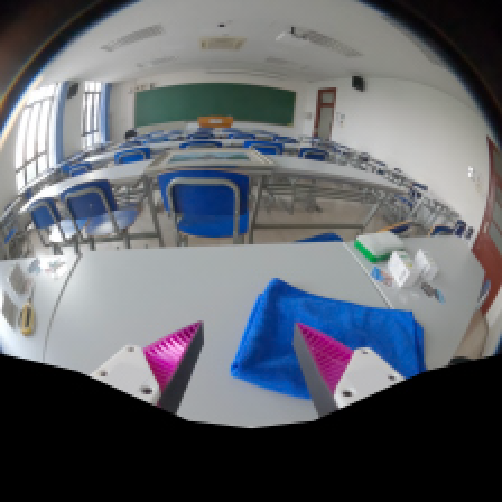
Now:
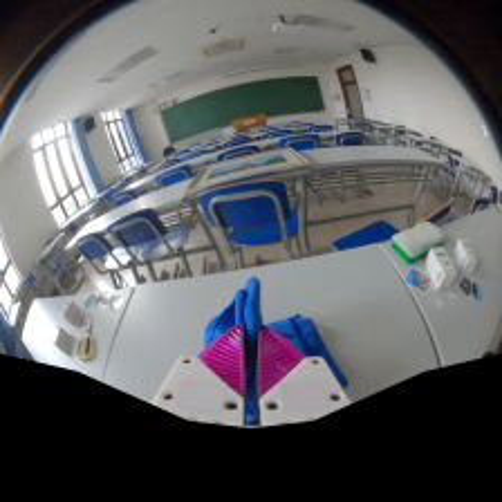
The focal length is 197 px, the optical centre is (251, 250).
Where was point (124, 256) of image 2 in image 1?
[69, 230]
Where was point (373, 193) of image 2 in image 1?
[322, 210]
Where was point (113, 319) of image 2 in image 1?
[54, 288]
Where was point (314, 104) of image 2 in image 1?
[283, 117]
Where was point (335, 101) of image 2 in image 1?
[305, 119]
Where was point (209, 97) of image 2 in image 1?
[186, 89]
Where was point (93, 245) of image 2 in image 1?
[43, 212]
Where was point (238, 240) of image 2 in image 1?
[187, 230]
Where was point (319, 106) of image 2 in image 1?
[287, 120]
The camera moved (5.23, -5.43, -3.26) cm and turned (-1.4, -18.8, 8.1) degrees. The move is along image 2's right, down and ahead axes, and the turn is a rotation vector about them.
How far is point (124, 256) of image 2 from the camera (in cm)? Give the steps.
Match in image 1: (69, 230)
Lens distortion: too large to triangulate
Depth by eye: about 129.8 cm
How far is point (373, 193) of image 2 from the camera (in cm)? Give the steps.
Match in image 1: (322, 210)
Lens distortion: too large to triangulate
Depth by eye: about 204.4 cm
